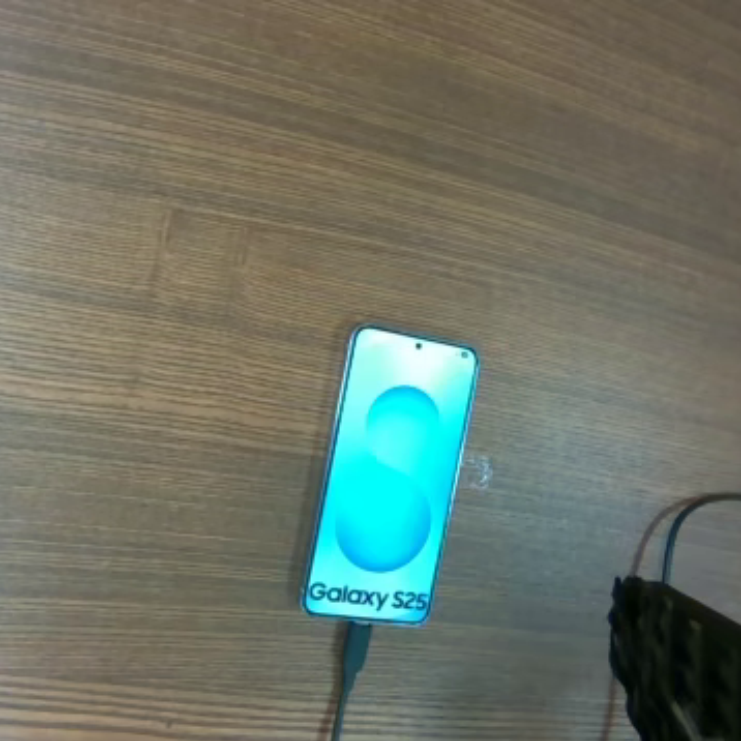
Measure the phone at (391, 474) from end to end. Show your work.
Actual span ≈ 14.5 cm
Edges: (365, 619), (417, 336)
Span in the image = sqrt((417 - 365)^2 + (619 - 336)^2) = 288 px
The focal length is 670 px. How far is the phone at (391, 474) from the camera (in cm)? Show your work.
Distance from the camera = focal length * actual span / span in the image = 670 * 14.5 / 288 = 33.7 cm
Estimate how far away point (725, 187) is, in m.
0.402
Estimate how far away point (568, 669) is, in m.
0.385
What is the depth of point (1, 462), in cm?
29.6
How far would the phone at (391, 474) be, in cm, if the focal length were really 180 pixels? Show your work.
Distance from the camera = focal length * actual span / span in the image = 180 * 14.5 / 288 = 9.1 cm
